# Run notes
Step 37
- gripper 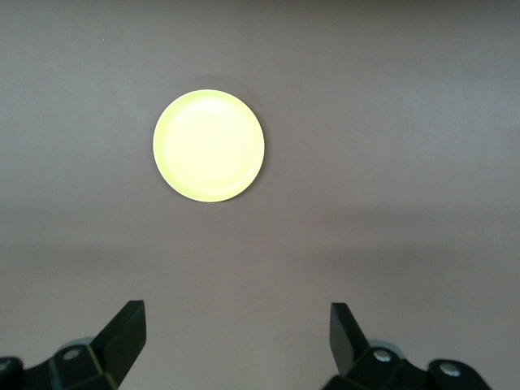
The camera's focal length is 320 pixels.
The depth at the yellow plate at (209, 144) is 0.53 m.
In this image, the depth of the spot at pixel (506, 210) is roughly 0.55 m.
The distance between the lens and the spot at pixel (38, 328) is 0.59 m.
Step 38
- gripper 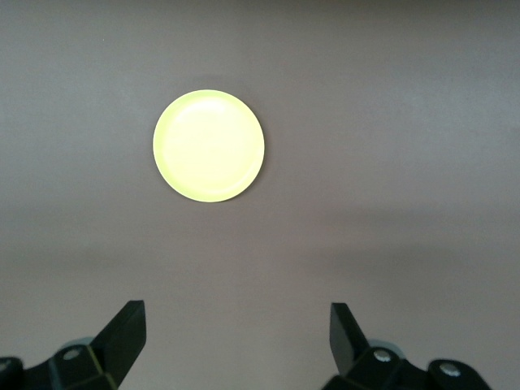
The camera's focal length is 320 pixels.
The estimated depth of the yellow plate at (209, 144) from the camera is 0.53 m.
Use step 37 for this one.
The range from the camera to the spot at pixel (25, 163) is 0.54 m.
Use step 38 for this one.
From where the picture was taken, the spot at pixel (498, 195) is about 0.55 m away.
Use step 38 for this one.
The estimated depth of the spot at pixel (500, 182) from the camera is 0.55 m.
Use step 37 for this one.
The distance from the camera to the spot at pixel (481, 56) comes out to 0.52 m.
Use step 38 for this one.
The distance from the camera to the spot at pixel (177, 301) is 0.58 m.
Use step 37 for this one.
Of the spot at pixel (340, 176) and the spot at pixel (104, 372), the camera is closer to the spot at pixel (104, 372).
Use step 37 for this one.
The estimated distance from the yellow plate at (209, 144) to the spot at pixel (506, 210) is 0.53 m.
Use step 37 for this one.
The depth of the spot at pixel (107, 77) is 0.52 m.
